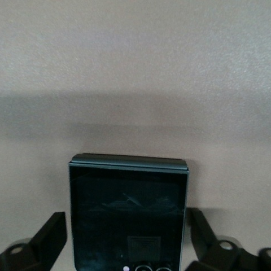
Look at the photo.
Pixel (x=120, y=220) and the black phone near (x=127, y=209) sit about 0.9 cm from each other.
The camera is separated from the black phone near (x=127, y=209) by 13.0 cm.
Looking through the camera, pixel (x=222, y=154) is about 13.3 cm away.
